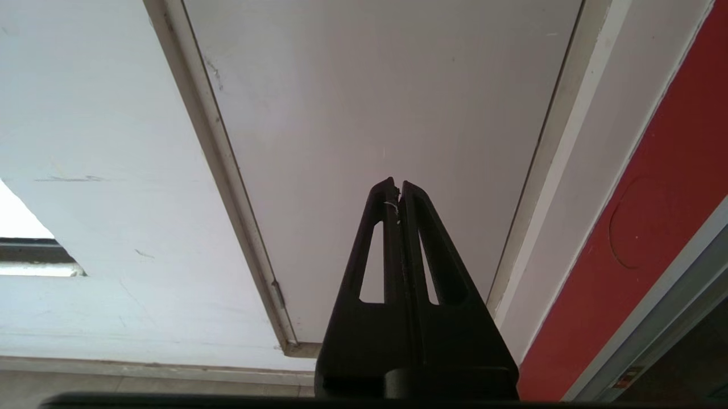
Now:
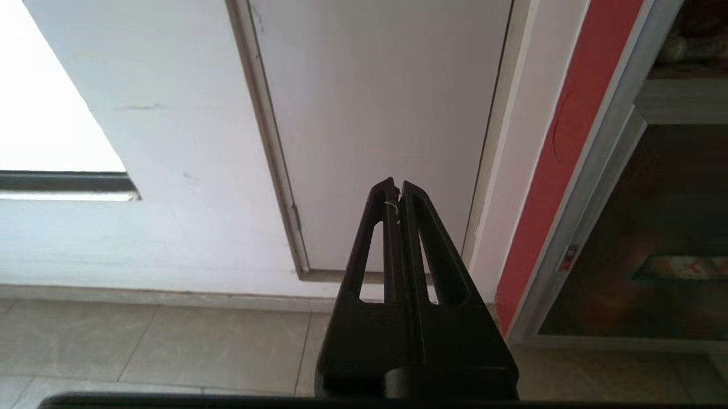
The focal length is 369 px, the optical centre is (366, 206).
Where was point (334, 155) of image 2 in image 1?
[323, 231]
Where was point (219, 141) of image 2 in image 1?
[175, 217]
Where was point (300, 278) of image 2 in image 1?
[286, 354]
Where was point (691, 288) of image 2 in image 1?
out of view
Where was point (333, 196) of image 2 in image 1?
[323, 273]
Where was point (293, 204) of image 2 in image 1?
[274, 280]
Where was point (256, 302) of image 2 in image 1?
[236, 375]
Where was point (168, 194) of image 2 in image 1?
[118, 270]
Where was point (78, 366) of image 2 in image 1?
out of view
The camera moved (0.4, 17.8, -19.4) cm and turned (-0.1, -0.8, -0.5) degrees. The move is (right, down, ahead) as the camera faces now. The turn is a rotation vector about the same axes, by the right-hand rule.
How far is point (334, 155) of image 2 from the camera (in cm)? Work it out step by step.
Same point in image 1: (323, 231)
Lens distortion: small
Corrected for the turn = (323, 231) rotated by (0.1, 0.8, 0.5) degrees = (328, 230)
Parallax in y = 230 - 155 = 75 px
Pixels from centre = 230 - 206 = 24 px
Depth = (focal length · move down - pixels from centre · move ahead) / parallax = (369 · 17.8 - 24 · (-19.4)) / 75 = (6568.2 - (-465.6)) / 75 = 7033.8 / 75 = 93.8 cm
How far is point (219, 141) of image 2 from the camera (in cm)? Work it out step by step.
Same point in image 1: (175, 217)
Lens distortion: small
Corrected for the turn = (175, 217) rotated by (0.1, 0.8, 0.5) degrees = (181, 215)
Parallax in y = 215 - 141 = 74 px
Pixels from centre = 215 - 206 = 9 px
Depth = (focal length · move down - pixels from centre · move ahead) / parallax = (369 · 17.8 - 9 · (-19.4)) / 74 = (6568.2 - (-174.6)) / 74 = 6742.8 / 74 = 91.1 cm
